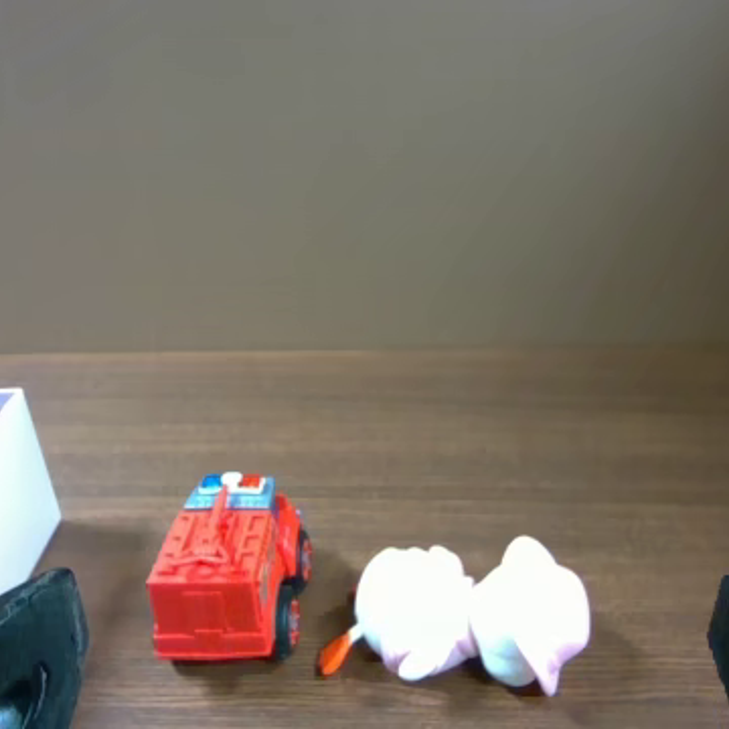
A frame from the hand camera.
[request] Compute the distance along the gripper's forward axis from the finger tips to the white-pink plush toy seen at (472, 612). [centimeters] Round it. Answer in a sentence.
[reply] The forward distance from the fingertips along the gripper's pointing direction to the white-pink plush toy seen at (472, 612) is 15 cm.
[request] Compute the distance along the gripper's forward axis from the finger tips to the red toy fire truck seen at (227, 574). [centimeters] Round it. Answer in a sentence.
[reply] The forward distance from the fingertips along the gripper's pointing direction to the red toy fire truck seen at (227, 574) is 14 cm.
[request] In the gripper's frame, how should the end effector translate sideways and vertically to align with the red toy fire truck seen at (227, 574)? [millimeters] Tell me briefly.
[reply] Shift 78 mm to the left and 121 mm down.
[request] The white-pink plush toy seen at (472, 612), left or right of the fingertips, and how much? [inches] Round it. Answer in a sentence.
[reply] The left/right displacement of the white-pink plush toy seen at (472, 612) relative to the tool tip is 1 in to the right.
